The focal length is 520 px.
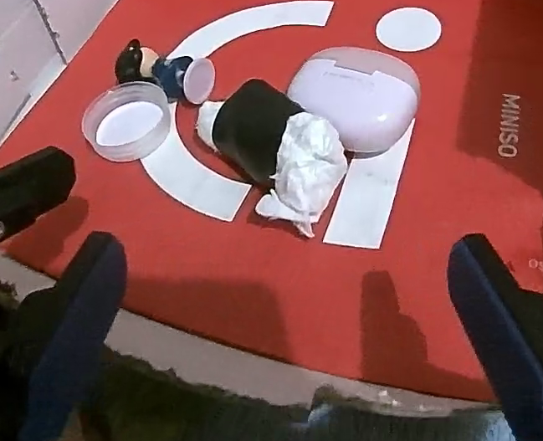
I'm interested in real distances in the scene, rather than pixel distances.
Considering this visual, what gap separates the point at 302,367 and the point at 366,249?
0.05m

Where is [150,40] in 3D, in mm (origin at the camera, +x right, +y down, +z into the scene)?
(-68, -97, 266)

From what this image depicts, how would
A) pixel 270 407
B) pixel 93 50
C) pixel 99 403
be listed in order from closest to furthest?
pixel 270 407 → pixel 99 403 → pixel 93 50

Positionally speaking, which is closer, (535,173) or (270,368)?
(270,368)

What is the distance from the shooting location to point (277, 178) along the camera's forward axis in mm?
179

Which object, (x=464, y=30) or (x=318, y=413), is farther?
(x=464, y=30)

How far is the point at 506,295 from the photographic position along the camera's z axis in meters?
0.09

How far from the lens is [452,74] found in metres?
0.21

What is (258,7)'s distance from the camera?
26.3 centimetres

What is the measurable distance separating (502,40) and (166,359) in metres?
0.20

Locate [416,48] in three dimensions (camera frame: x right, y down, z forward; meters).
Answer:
(0.068, -0.079, 0.226)

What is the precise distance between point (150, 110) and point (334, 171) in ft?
0.34

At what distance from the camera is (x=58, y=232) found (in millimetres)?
204

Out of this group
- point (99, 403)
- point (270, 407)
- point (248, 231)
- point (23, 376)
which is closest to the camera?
point (23, 376)

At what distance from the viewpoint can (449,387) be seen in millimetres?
144

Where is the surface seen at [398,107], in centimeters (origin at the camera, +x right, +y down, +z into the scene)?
(4.8, -4.1, 18.6)

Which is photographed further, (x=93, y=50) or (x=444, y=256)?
(x=93, y=50)

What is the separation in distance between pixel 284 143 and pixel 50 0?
0.17 meters

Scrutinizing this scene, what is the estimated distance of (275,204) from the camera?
178 millimetres

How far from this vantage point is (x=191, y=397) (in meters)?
0.17

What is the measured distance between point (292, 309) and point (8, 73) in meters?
0.19

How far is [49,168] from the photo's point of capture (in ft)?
0.48

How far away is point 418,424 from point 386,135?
0.10 m
